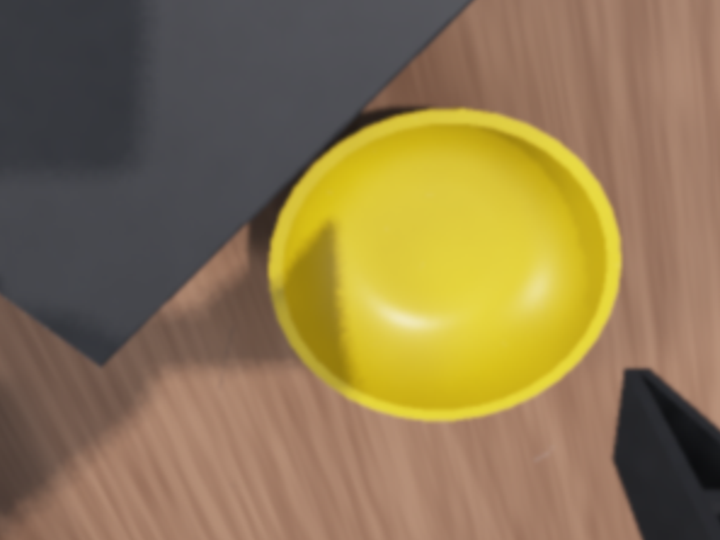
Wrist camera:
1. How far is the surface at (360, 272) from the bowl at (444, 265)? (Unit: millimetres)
23 mm
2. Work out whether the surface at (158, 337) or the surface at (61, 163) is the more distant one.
the surface at (158, 337)
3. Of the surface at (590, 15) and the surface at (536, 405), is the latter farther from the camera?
yes
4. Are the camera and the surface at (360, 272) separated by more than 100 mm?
yes
